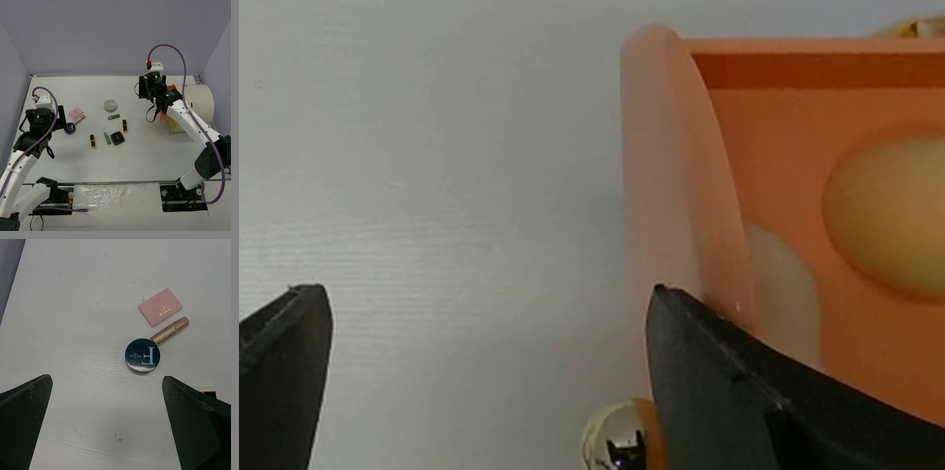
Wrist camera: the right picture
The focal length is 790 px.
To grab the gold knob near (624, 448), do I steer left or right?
right
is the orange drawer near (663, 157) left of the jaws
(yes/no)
no
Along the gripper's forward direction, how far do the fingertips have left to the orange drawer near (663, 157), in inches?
1.5 inches
